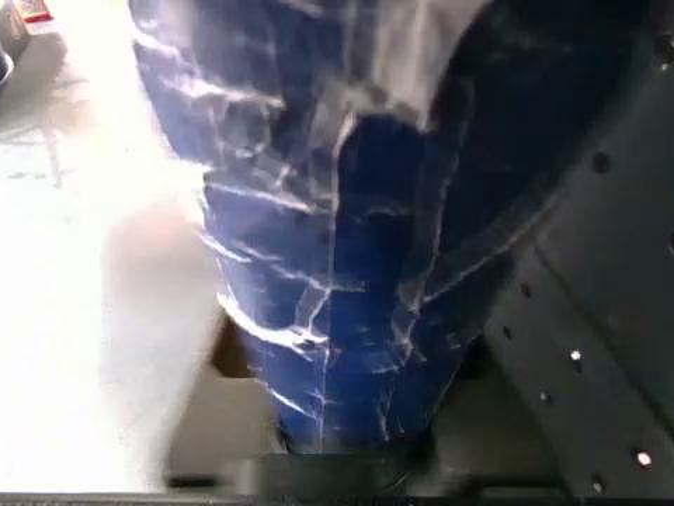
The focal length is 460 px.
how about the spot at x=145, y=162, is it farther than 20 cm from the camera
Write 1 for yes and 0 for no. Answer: 1
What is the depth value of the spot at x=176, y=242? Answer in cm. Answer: Approx. 23 cm
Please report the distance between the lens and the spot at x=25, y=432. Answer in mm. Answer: Approx. 170 mm
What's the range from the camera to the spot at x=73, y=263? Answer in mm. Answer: Approx. 220 mm
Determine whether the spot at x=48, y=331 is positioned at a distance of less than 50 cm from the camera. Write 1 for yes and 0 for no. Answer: 1
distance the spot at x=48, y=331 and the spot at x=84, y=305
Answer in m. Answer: Approx. 0.02 m
